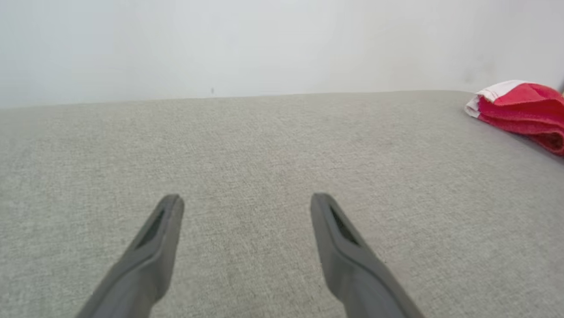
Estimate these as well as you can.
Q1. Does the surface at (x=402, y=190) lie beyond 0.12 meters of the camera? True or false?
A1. True

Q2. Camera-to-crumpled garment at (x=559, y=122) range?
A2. Approx. 0.37 meters

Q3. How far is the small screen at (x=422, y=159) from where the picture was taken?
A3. No small screen in view

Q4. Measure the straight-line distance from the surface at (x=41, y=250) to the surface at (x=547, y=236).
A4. Approx. 0.32 meters

